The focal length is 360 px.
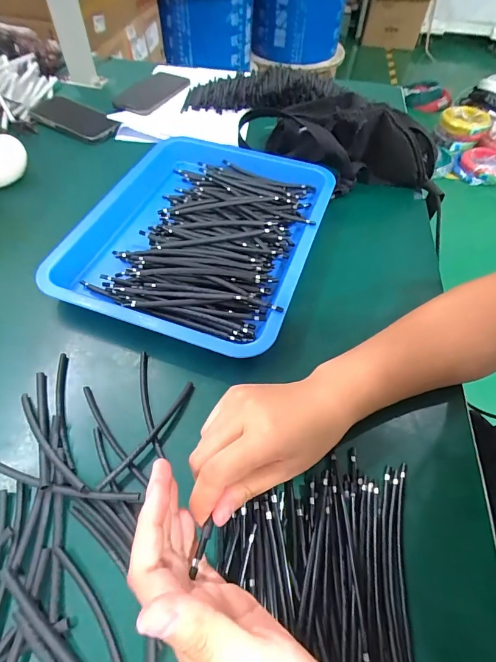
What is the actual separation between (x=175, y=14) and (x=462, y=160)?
1522 millimetres

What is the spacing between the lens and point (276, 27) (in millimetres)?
1873

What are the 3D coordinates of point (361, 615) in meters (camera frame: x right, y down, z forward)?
(0.075, 0.187, 0.238)

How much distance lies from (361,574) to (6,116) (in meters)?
0.743

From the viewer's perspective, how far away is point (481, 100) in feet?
6.637

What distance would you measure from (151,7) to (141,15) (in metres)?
0.058

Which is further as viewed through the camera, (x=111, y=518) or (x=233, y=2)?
(x=233, y=2)

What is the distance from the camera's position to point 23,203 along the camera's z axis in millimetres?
568

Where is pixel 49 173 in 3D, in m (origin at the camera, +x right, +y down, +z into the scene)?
(-0.316, -0.250, 0.576)

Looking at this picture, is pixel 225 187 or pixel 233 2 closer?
pixel 225 187

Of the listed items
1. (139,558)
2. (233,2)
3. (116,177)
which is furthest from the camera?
(233,2)

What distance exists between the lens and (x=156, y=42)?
156.4 cm

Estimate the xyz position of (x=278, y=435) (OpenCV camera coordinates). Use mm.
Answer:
(20, 67, 233)

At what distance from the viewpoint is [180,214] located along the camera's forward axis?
17.48 inches

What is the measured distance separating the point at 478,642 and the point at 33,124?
0.826 meters

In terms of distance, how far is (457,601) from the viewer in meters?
0.250

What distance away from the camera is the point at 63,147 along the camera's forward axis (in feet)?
1.912

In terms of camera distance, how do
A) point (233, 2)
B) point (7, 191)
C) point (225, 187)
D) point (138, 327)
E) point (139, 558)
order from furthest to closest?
point (233, 2), point (7, 191), point (225, 187), point (138, 327), point (139, 558)

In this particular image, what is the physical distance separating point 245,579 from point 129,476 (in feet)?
0.396

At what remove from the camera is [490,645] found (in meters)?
0.235

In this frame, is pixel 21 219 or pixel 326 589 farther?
pixel 21 219

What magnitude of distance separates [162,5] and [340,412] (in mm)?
2058

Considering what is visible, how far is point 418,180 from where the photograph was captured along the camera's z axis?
52.4cm
